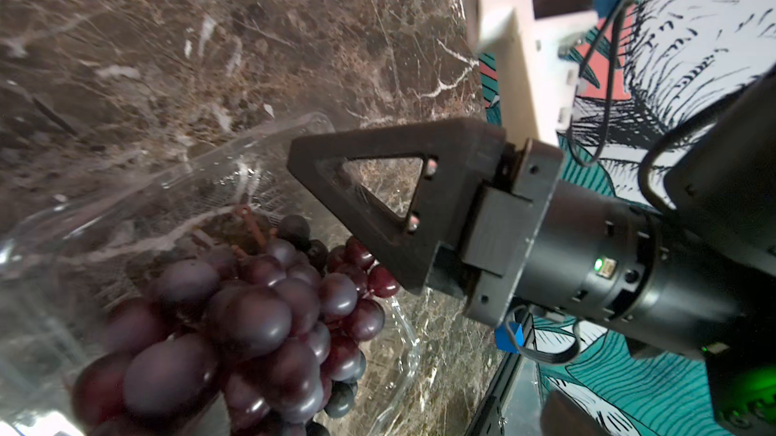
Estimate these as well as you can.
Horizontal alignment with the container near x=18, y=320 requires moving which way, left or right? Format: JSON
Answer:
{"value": "left"}
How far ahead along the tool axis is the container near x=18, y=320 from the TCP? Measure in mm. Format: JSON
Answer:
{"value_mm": 30}
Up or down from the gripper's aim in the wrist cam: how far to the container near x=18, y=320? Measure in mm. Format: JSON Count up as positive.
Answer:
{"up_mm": 5}
